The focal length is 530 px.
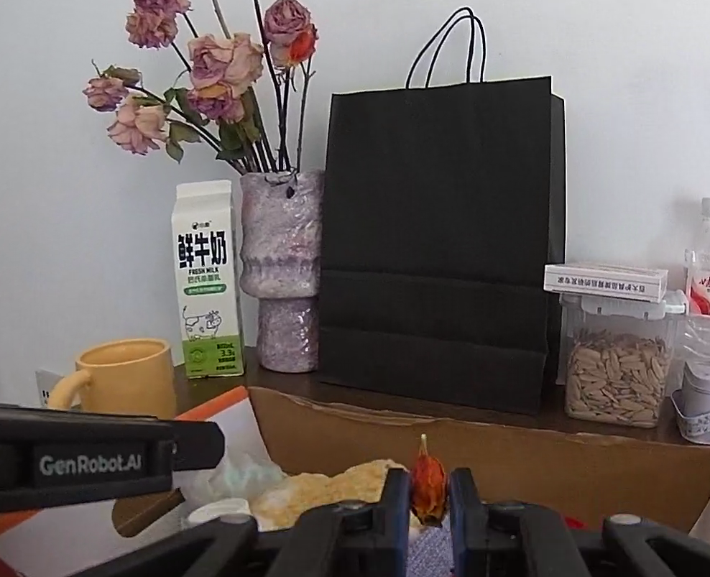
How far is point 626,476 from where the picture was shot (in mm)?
263

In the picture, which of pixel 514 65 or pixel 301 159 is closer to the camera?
pixel 514 65

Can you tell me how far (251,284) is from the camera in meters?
0.63

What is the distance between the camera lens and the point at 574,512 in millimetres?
280

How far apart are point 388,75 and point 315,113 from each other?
11.5cm

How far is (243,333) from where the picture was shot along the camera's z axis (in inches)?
25.77

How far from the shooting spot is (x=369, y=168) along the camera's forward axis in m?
0.56

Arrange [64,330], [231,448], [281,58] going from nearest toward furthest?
[231,448]
[281,58]
[64,330]

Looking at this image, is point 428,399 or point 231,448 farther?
point 428,399

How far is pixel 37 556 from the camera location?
0.20 m

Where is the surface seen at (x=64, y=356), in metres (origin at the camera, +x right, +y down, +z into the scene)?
(-0.686, 0.135, 1.114)

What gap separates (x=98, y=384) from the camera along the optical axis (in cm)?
42.3

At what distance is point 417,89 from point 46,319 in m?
1.04

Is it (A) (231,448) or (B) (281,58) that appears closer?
(A) (231,448)

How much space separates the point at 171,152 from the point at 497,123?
1.244 feet

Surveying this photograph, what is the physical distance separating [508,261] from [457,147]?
124mm

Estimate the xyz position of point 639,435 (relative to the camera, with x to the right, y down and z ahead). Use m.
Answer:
(0.255, 0.130, 0.421)

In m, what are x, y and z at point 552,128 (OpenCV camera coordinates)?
(0.177, -0.153, 0.455)

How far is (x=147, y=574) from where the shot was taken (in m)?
0.07

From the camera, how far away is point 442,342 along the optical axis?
53.0 centimetres

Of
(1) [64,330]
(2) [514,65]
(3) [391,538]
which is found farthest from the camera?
(1) [64,330]

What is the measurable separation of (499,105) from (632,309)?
22.8 cm

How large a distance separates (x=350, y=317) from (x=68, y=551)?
40.8 centimetres
